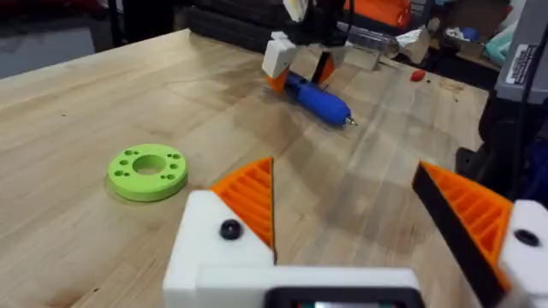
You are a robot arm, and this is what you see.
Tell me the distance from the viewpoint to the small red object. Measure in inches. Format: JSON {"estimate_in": 32.3}
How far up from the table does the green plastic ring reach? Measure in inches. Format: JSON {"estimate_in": 0.8}
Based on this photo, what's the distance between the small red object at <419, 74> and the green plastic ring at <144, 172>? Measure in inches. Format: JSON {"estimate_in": 29.0}
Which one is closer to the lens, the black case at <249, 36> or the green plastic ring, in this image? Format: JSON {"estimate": "green plastic ring"}
